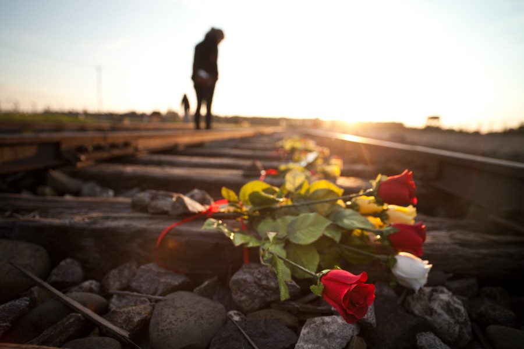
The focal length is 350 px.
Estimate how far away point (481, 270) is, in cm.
66.8
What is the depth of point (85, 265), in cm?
67.3
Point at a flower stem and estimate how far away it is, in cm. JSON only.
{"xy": [364, 252], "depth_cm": 58.4}
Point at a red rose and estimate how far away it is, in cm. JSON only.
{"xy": [348, 294], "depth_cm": 38.9}
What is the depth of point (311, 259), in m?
0.564
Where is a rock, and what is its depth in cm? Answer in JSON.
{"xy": [257, 287], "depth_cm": 56.6}
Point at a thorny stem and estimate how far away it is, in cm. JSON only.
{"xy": [294, 264], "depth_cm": 45.7}
